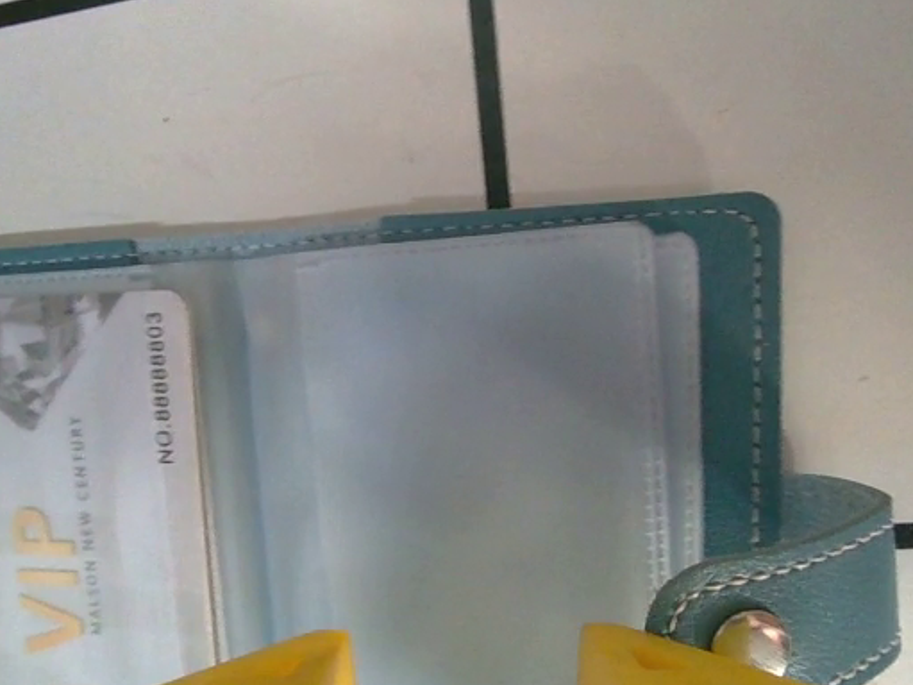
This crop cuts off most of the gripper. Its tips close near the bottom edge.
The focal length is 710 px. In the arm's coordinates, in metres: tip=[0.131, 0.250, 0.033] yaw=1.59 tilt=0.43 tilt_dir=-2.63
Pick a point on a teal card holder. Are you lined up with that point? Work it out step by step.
Teal card holder: at (415, 490)
Going straight down, the gripper lands at: (489, 612)
Gap right in the image ~ -0.012 m
Gap up in the image ~ 0.020 m
Image right, in the arm's axes = (cos(yaw), sin(yaw)) = (cos(1.59), sin(1.59)) = (-0.019, 1.000)
Image up, in the arm's axes = (-sin(yaw), cos(yaw)) = (-1.000, -0.019)
Move = gap right * image right + gap up * image up = -0.012 * (-0.019, 1.000) + 0.020 * (-1.000, -0.019) = (-0.020, -0.012) m
Goal = tip + move = (0.131, 0.250) + (-0.020, -0.012) = (0.111, 0.238) m
Distance to move = sqrt((-0.020)**2 + (-0.012)**2) = 0.023 m
Lined up (within 0.02 m)? 0.023 >= 0.02, so no
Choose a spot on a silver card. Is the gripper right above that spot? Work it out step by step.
Silver card: at (58, 490)
Going straight down, the gripper lands at: (489, 612)
Gap right in the image ~ -0.073 m
Gap up in the image ~ 0.020 m
Image right, in the arm's axes = (cos(yaw), sin(yaw)) = (cos(1.59), sin(1.59)) = (-0.019, 1.000)
Image up, in the arm's axes = (-sin(yaw), cos(yaw)) = (-1.000, -0.019)
Move = gap right * image right + gap up * image up = -0.073 * (-0.019, 1.000) + 0.020 * (-1.000, -0.019) = (-0.019, -0.073) m
Goal = tip + move = (0.131, 0.250) + (-0.019, -0.073) = (0.112, 0.177) m
Distance to move = sqrt((-0.019)**2 + (-0.073)**2) = 0.075 m
Lined up (within 0.02 m)? 0.075 >= 0.02, so no
